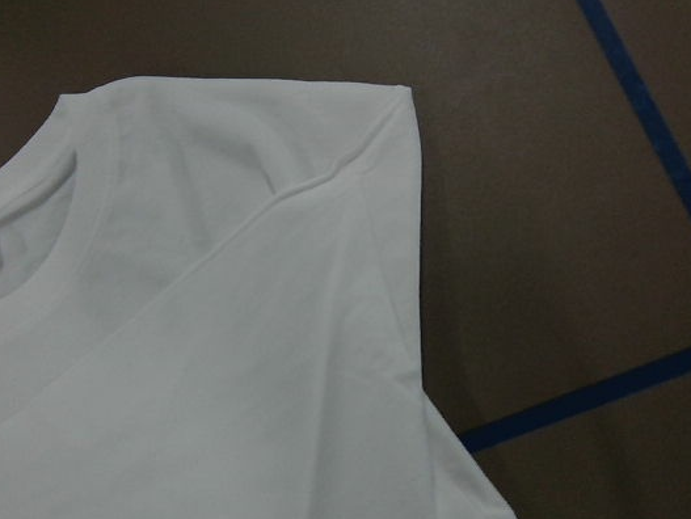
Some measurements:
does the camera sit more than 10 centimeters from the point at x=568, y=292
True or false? True
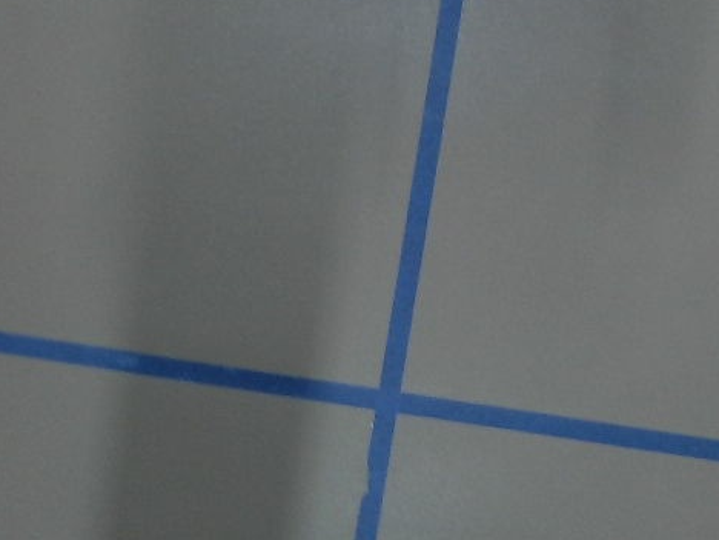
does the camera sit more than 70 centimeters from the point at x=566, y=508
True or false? False
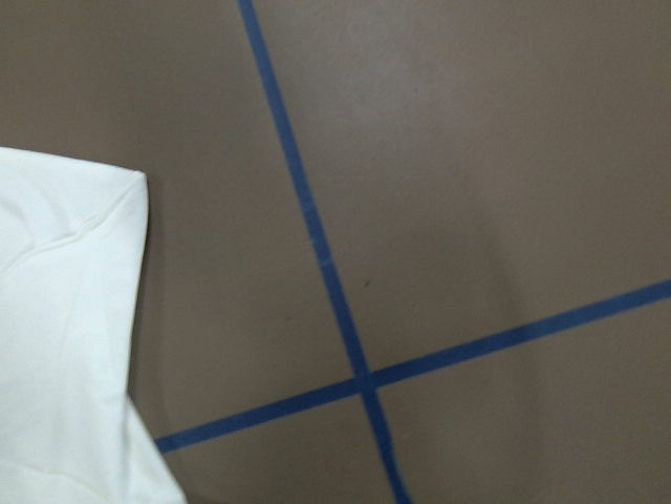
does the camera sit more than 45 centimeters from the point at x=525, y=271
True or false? False
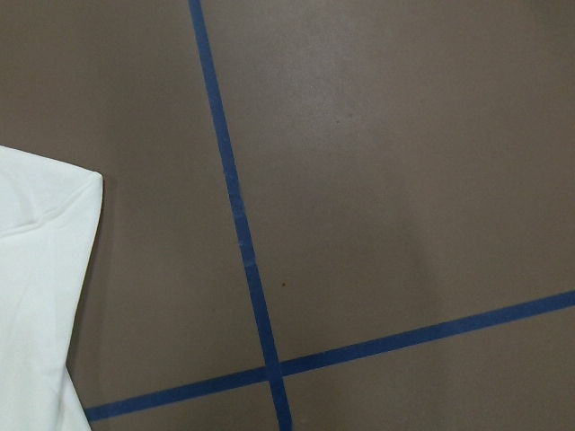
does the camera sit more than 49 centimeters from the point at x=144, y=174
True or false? False
